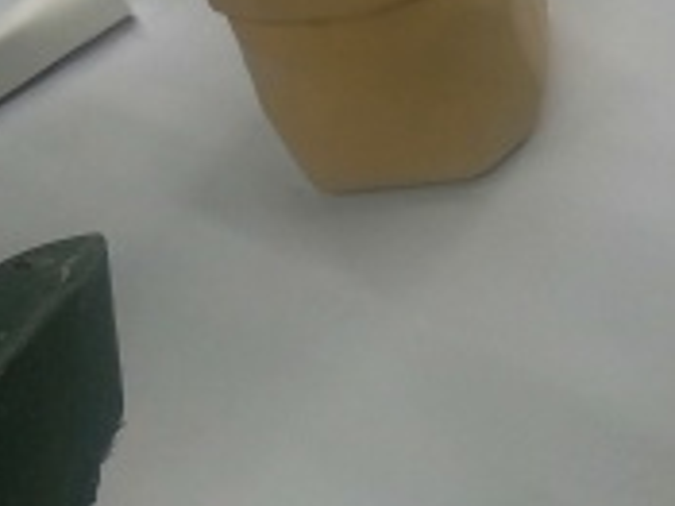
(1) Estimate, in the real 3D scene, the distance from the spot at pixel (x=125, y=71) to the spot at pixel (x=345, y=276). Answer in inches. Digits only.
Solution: 5.2
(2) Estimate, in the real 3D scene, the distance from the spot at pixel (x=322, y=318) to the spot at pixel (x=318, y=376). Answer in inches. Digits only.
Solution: 0.6
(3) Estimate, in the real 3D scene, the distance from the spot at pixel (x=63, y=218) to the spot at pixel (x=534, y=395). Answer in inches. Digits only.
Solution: 6.0
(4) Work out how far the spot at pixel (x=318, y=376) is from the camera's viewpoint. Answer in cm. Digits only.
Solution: 18.7
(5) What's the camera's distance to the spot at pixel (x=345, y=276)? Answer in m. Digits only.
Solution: 0.203
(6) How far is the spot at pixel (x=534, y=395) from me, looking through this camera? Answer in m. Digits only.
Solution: 0.167
